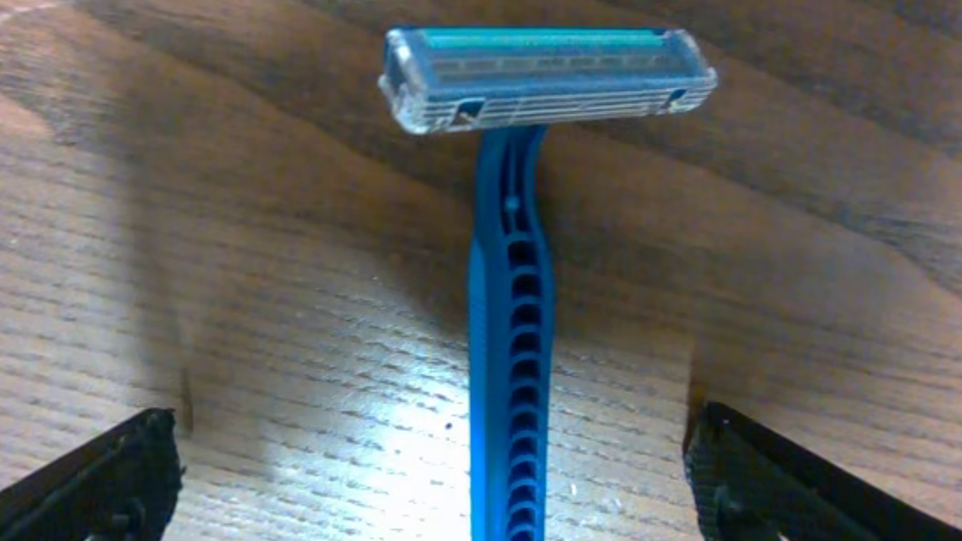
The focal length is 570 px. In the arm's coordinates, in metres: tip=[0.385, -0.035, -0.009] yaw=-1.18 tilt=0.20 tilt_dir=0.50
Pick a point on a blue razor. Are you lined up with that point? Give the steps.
Blue razor: at (509, 322)
Where the gripper would land: (417, 423)
Error right in the image ~ 0.014 m
Error up in the image ~ 0.023 m
Image right, in the arm's axes = (cos(yaw), sin(yaw)) = (cos(-1.18), sin(-1.18)) = (0.381, -0.925)
Image up, in the arm's axes = (-sin(yaw), cos(yaw)) = (0.925, 0.381)
Move = error right * image right + error up * image up = 0.014 * (0.381, -0.925) + 0.023 * (0.925, 0.381) = (0.027, -0.004) m
Target = tip + move = (0.385, -0.035) + (0.027, -0.004) = (0.412, -0.039) m
Length of the move = sqrt(0.027**2 + (-0.004)**2) = 0.027 m
Lined up (within 0.02 m)? 0.027 >= 0.02, so no
